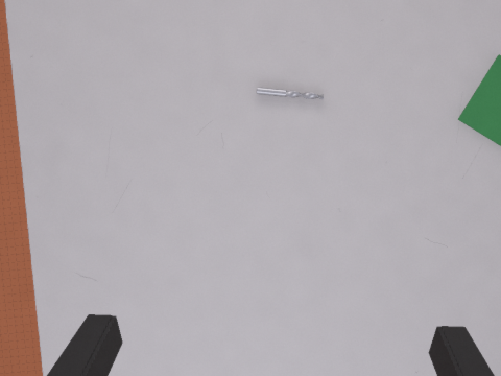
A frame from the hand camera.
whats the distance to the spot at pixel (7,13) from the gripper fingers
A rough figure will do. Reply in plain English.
The straight-line distance between the gripper tips and the spot at pixel (7,13) is 16 in.
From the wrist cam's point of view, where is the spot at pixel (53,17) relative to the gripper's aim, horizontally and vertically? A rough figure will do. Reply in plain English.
For the TCP to aim directly at the spot at pixel (53,17), the required in-plane correction is 8 in to the left and 2 in up.
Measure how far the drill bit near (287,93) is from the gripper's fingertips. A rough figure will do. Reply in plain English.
The distance separating the drill bit near (287,93) from the fingertips is 10 in.
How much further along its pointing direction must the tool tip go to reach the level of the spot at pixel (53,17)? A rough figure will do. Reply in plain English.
Along the tool axis, the spot at pixel (53,17) sits beyond the tool tip by 12 in.
